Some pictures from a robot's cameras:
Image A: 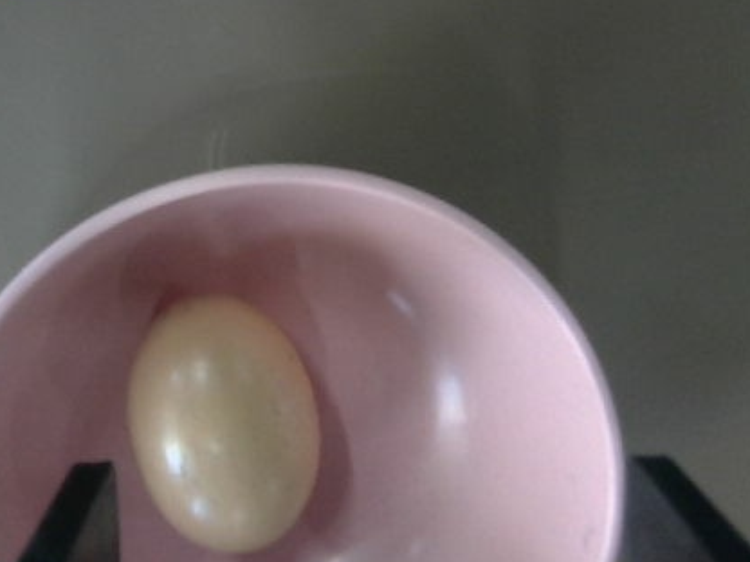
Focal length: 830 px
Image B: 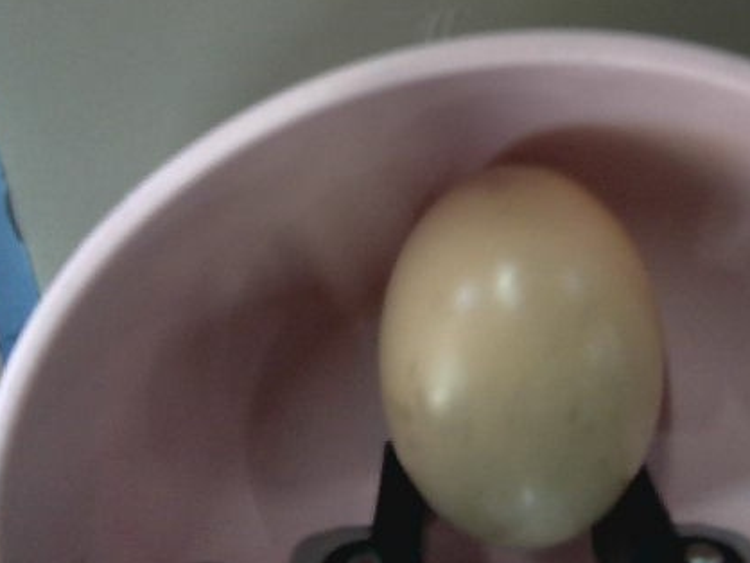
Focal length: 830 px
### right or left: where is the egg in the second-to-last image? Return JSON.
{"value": "left"}

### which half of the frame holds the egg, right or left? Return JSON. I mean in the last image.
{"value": "right"}

